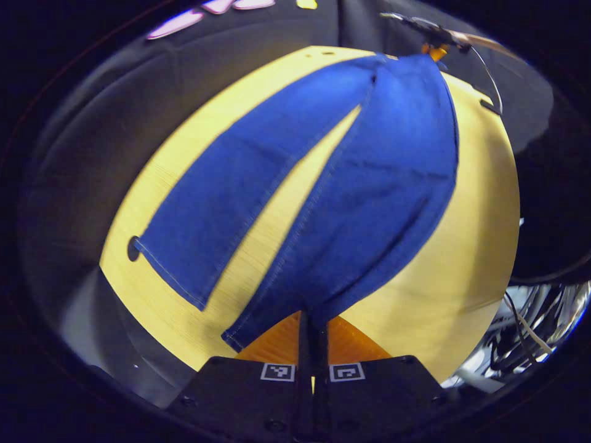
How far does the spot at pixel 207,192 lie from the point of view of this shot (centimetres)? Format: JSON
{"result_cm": 27.5}
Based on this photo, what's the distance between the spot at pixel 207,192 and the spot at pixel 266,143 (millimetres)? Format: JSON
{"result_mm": 124}
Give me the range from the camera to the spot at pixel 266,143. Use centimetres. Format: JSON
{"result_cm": 28.5}
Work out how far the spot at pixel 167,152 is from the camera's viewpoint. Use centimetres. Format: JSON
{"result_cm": 32.1}
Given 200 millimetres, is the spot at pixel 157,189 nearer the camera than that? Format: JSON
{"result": false}
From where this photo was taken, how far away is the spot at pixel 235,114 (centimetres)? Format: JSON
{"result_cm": 32.8}
